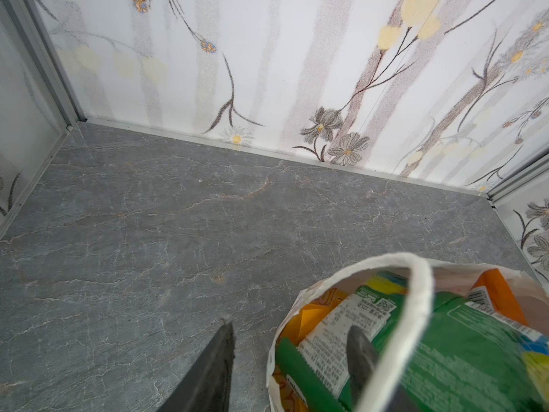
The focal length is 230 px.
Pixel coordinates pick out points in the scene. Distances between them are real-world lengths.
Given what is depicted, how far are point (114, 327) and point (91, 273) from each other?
7.8cm

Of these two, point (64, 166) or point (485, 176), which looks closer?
point (64, 166)

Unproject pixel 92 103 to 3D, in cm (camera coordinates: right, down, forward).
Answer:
(-35.0, -18.6, 47.0)

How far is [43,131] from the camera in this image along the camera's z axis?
16.84 inches

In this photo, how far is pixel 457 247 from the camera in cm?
54.8

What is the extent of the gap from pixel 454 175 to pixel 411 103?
1.125 feet

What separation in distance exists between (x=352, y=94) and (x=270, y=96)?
0.174 m

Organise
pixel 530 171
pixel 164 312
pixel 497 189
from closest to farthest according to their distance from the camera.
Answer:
1. pixel 164 312
2. pixel 530 171
3. pixel 497 189

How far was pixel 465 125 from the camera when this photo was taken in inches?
21.63

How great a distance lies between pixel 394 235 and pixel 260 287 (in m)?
0.332

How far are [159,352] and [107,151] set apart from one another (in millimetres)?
334

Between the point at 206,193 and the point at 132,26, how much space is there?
0.878 ft

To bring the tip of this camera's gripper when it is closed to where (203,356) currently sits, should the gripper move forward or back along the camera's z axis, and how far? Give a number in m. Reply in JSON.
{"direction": "back", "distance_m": 0.019}

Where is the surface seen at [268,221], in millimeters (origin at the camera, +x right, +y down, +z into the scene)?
(-10, 28, 447)

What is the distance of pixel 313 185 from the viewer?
1.737 feet

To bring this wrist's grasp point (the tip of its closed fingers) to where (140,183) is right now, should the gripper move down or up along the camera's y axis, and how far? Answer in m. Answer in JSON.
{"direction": "up", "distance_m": 0.088}

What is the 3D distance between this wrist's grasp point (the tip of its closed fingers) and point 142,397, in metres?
0.291

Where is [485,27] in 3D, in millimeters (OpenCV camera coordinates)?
(384, -303, 387)

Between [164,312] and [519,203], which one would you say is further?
[519,203]

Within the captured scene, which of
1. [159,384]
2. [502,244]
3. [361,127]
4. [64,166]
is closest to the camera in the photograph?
[159,384]

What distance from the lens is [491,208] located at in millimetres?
682

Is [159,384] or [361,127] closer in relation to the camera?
[159,384]

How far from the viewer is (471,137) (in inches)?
22.75

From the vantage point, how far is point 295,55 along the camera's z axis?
416mm

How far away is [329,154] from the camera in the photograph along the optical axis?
59.9cm

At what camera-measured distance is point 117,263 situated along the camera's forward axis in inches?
13.70

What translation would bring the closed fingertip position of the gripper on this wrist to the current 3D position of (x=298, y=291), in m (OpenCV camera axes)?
(0.036, 0.086, 0.297)
